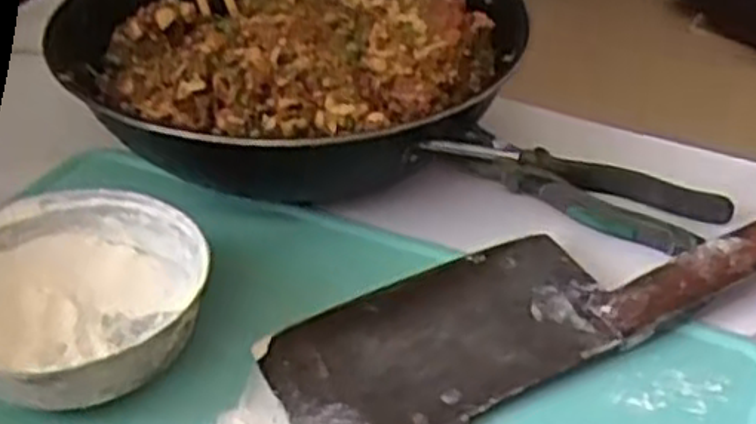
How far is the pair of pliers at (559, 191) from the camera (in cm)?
62.1
